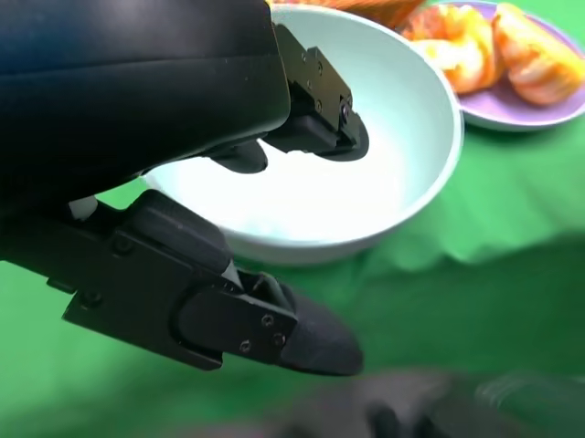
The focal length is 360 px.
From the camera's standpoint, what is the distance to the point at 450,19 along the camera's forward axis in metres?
0.348

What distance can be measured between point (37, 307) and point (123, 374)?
0.259ft

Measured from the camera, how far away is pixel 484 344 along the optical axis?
326 mm

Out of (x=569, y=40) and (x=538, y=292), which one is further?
(x=569, y=40)

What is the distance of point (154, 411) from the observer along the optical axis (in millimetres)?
234

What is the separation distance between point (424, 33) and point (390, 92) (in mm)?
120

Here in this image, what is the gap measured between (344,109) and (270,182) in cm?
16.7

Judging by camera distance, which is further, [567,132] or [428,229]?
[567,132]

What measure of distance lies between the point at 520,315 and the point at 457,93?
0.218 metres

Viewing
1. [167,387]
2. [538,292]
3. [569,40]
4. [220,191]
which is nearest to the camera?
[167,387]

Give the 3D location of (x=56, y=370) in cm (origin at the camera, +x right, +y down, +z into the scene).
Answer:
(-15.5, 9.6, 22.5)

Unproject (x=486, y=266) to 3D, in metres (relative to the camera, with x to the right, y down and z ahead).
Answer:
(0.147, 0.036, 0.278)

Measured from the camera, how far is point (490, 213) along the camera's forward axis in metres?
0.298

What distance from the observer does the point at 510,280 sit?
0.956 ft

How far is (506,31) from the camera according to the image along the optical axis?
0.314m

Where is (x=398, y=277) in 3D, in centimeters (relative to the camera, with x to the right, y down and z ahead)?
(7.4, 4.3, 26.8)

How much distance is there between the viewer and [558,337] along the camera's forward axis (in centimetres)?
34.3

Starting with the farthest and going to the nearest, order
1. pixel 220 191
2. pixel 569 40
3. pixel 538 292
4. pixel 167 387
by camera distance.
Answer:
pixel 569 40, pixel 538 292, pixel 220 191, pixel 167 387

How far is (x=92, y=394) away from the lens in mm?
221

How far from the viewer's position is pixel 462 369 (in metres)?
0.341

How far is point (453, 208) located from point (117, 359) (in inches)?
10.84

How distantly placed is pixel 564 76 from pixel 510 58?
47 millimetres

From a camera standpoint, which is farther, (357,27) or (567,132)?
(567,132)
